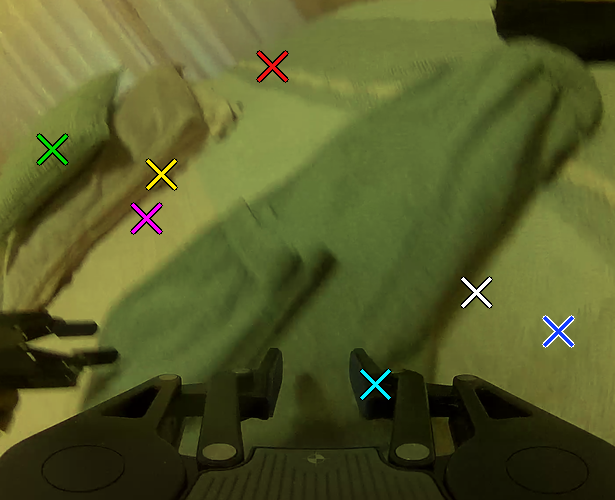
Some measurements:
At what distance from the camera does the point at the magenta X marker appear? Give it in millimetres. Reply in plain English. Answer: In this image, the depth of the point at the magenta X marker is roughly 548 millimetres.
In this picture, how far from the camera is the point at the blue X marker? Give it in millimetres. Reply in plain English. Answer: Measured from the camera, the point at the blue X marker is 139 millimetres away.
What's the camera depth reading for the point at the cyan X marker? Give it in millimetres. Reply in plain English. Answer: From where the picture was taken, the point at the cyan X marker is about 91 millimetres away.
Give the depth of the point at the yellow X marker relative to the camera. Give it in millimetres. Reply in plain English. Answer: The camera is separated from the point at the yellow X marker by 628 millimetres.
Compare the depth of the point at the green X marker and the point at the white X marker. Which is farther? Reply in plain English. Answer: Between the point at the white X marker and the point at the green X marker, the one that lies farther from the camera is the point at the green X marker.
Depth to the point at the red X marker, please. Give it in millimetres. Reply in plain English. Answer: The estimated depth of the point at the red X marker from the camera is 798 millimetres.
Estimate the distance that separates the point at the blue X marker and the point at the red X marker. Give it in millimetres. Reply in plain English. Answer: The point at the red X marker lies at a distance from the point at the blue X marker of about 885 millimetres.
